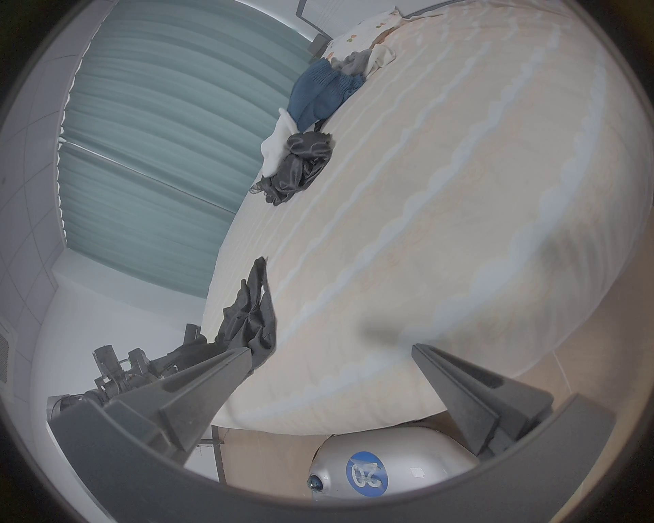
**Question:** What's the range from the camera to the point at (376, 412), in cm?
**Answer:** 9.7 centimetres

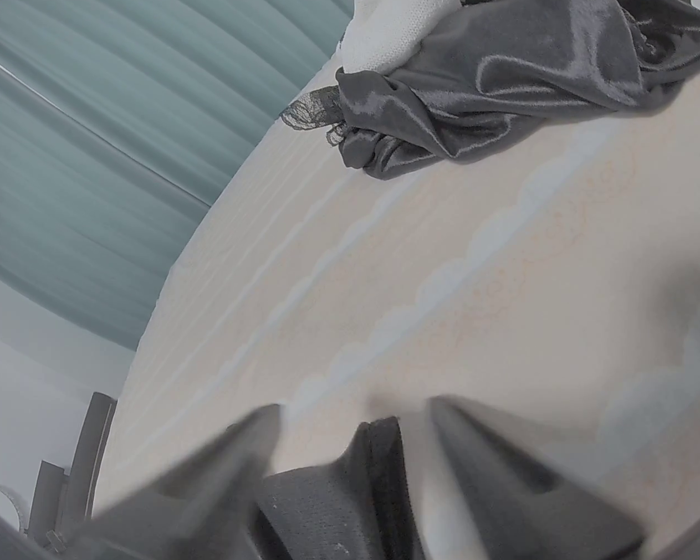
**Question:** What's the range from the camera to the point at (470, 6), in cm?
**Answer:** 11.1 centimetres

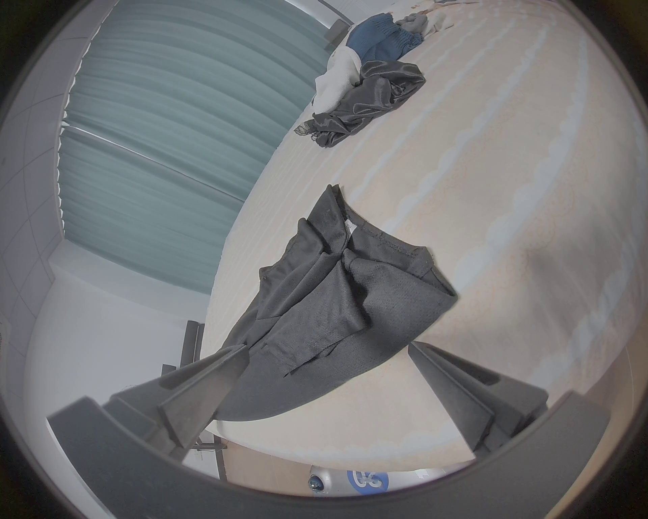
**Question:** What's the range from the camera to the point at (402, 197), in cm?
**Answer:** 14.8 centimetres

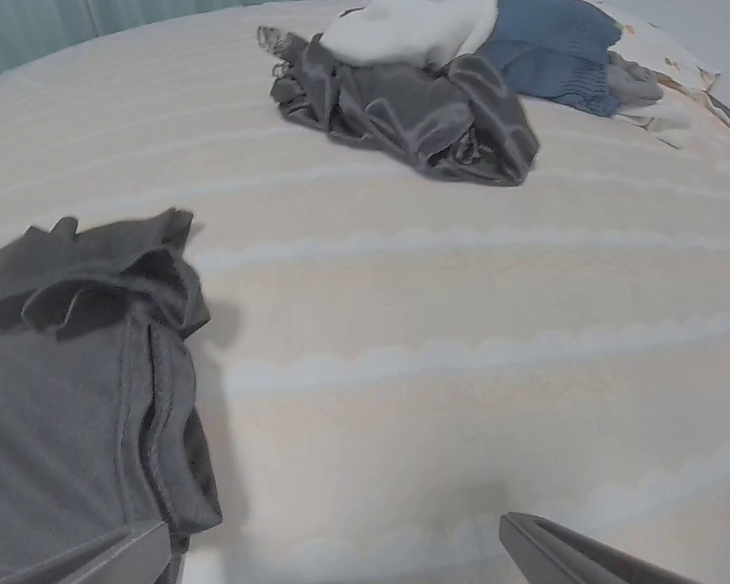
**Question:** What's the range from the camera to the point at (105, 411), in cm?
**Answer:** 11.8 centimetres

